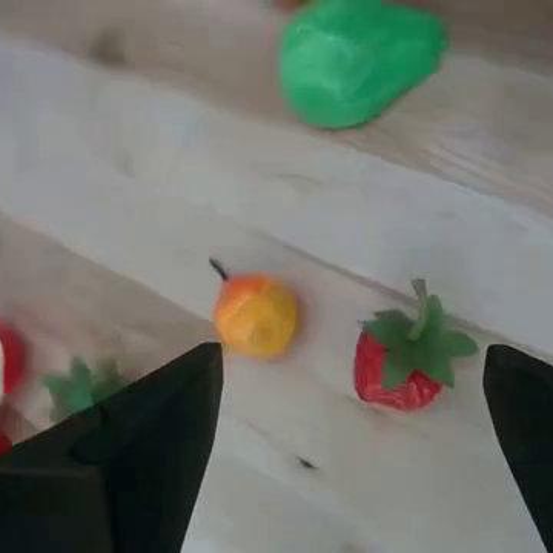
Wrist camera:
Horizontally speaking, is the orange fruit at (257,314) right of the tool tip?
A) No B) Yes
A
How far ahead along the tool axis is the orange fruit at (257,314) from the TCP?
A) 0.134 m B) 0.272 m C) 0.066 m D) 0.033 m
C
